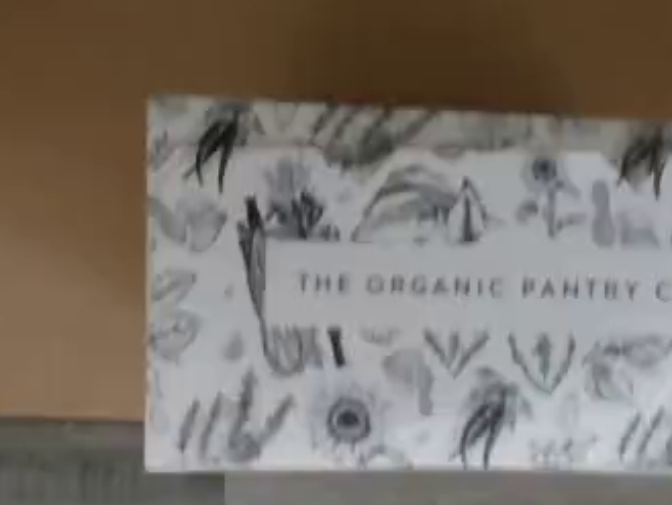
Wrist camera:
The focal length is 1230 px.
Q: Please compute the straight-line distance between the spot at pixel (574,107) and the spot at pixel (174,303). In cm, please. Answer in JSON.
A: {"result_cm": 21.4}
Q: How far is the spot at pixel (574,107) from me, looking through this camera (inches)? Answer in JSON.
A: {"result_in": 15.3}
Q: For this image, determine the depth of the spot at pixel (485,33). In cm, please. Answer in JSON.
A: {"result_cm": 39.1}
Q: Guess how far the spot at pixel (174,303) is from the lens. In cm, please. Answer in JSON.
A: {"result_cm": 20.9}
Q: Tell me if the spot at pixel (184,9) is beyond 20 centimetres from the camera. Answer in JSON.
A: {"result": true}
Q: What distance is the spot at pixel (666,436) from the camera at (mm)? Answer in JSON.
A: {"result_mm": 204}
